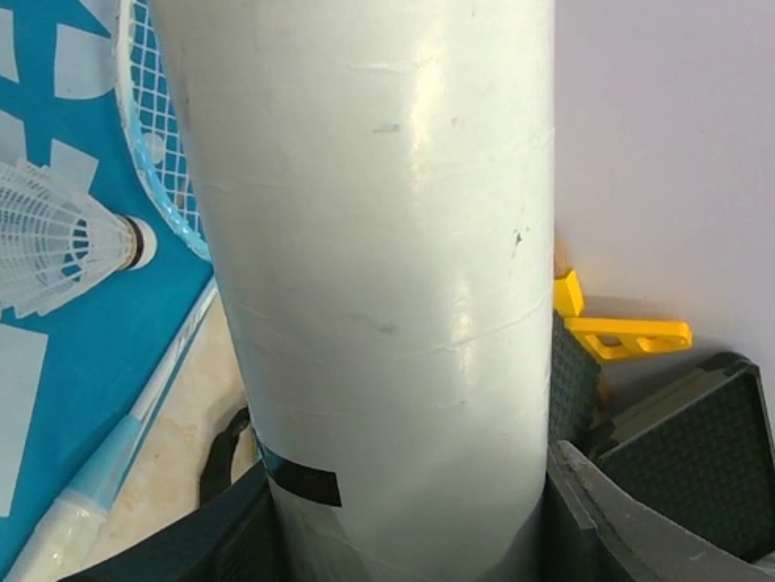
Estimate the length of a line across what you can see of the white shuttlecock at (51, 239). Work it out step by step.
True span ≈ 6.3 cm
Opposite edges: (13, 307), (80, 189)
Span in pixels = √((80 - 13)² + (307 - 189)²) = 136 px
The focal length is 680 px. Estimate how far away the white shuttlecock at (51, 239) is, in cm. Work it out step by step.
Distance from the camera = focal length · true span / span in pixels = 680 · 6.3 / 136 = 31.5 cm
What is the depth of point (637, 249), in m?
0.70
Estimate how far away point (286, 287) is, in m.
0.08
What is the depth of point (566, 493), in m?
0.10
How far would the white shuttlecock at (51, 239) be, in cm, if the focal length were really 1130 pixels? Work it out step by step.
Distance from the camera = focal length · true span / span in pixels = 1130 · 6.3 / 136 = 52.3 cm
